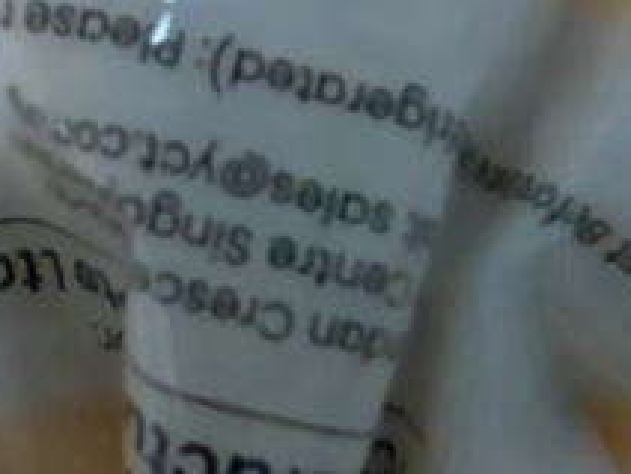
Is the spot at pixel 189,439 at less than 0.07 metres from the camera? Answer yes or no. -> yes
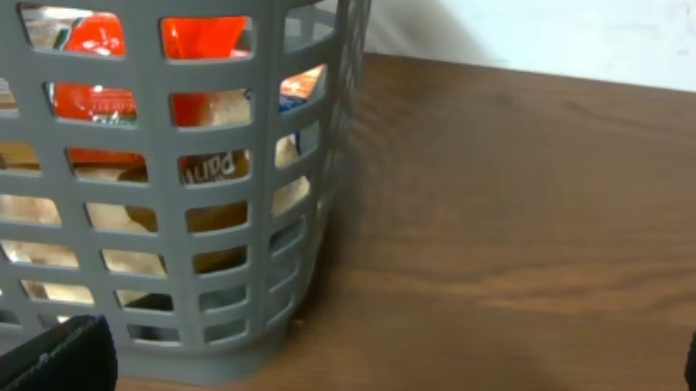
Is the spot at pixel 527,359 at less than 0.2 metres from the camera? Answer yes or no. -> no
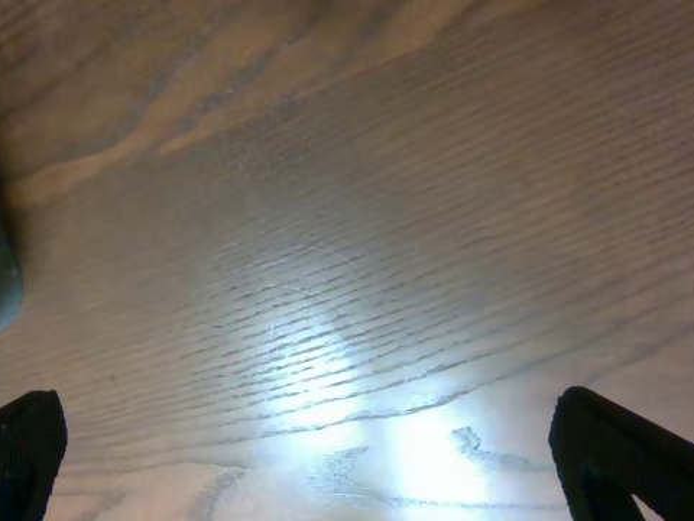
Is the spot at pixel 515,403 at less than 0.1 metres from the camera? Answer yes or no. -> no
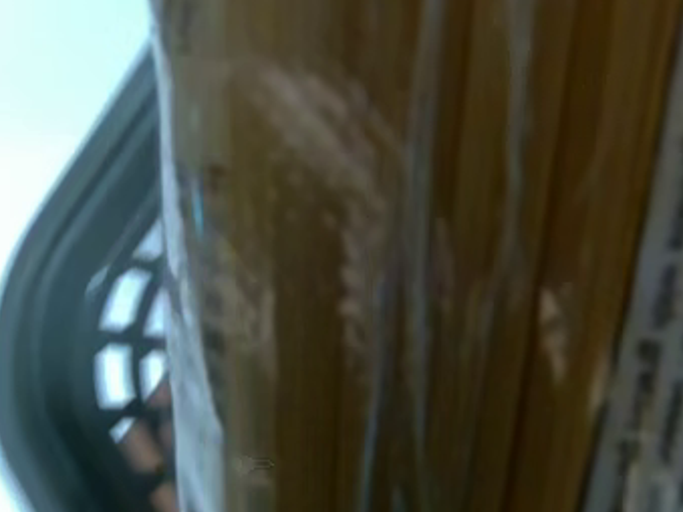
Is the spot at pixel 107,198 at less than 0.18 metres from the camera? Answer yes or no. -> no
